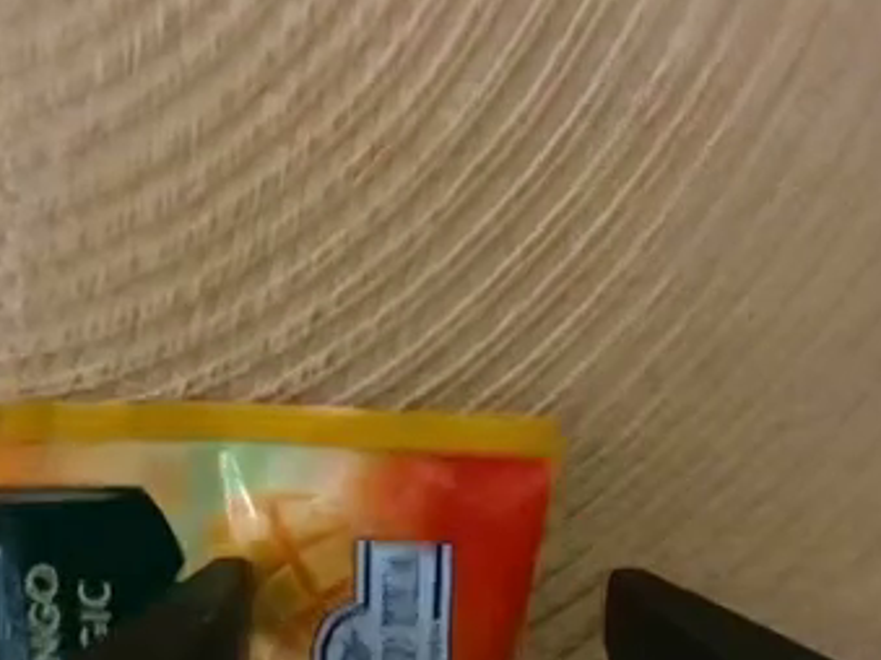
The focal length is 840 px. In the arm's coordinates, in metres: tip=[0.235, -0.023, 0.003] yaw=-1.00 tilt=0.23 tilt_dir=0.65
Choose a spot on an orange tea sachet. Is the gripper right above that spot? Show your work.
Orange tea sachet: pixel (276, 617)
Where the gripper would land: (437, 598)
Offset right in the picture ~ -0.021 m
Offset up in the picture ~ -0.003 m
Picture right, in the arm's axes = (cos(yaw), sin(yaw)) = (cos(-1.00), sin(-1.00)) = (0.540, -0.841)
Picture up, in the arm's axes = (-sin(yaw), cos(yaw)) = (0.841, 0.540)
Move = offset right * picture right + offset up * picture up = -0.021 * (0.540, -0.841) + (-0.003) * (0.841, 0.540) = (-0.014, 0.016) m
Target = tip + move = (0.235, -0.023) + (-0.014, 0.016) = (0.221, -0.007) m
Length of the move = sqrt((-0.014)**2 + 0.016**2) = 0.021 m
Lined up (within 0.02 m)? 0.021 >= 0.02, so no
